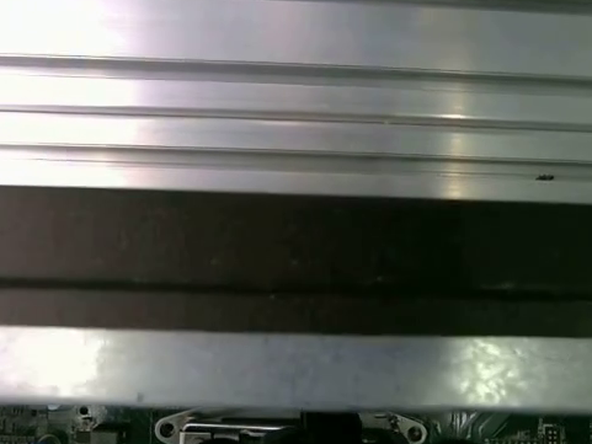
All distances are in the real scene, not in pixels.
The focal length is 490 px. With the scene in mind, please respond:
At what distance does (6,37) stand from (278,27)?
0.403ft

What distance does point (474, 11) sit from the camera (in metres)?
0.225

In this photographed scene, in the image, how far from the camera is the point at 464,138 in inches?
8.96

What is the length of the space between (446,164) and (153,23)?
0.490 ft

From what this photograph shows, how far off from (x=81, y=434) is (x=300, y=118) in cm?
15.7

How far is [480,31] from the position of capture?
0.739ft

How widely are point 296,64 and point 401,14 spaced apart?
55 mm

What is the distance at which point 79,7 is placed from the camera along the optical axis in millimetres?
219

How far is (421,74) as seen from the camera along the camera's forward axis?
0.225 m

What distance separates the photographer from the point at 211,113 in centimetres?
22.3

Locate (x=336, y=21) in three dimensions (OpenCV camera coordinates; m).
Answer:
(0.019, -0.093, 0.223)

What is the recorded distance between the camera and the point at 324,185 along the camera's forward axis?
0.737 ft

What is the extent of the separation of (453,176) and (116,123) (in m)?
0.157

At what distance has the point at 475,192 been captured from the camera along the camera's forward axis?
0.226m

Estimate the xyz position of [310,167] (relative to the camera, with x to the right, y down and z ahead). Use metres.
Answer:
(0.007, -0.025, 0.225)

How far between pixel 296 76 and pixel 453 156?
0.270 ft

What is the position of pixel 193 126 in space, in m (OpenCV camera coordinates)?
(-0.047, -0.044, 0.223)

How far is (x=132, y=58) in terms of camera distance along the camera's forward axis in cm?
22.0
